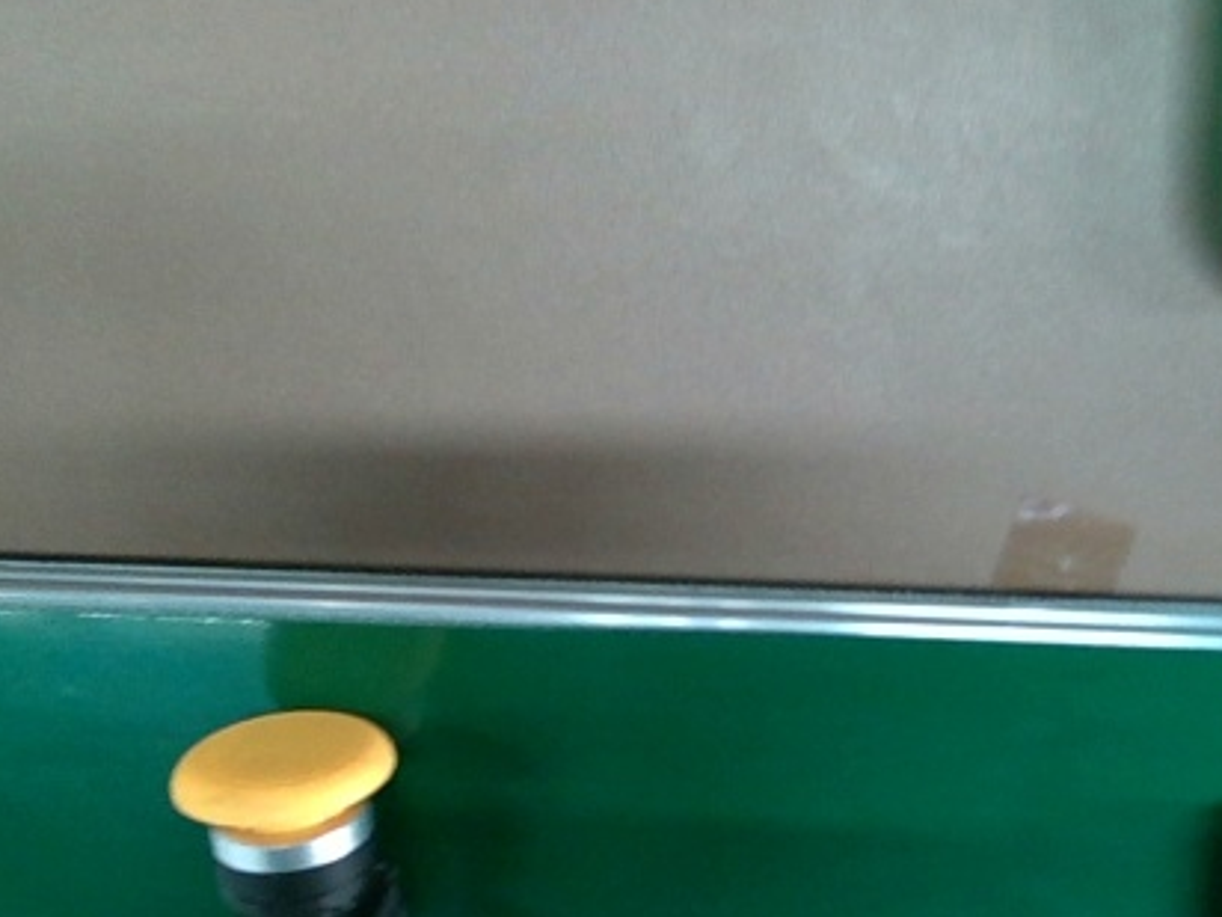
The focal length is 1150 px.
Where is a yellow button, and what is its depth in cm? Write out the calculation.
Pixel: (271, 779)
Edges: (173, 774), (390, 774)
Span in the image = 390 - 173 = 217 px
True span ≈ 3.9 cm
Distance from the camera = focal length · true span / span in the image = 1150 · 3.9 / 217 = 20.7 cm
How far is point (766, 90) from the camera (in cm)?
25.6
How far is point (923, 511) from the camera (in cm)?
27.7
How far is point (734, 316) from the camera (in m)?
0.269
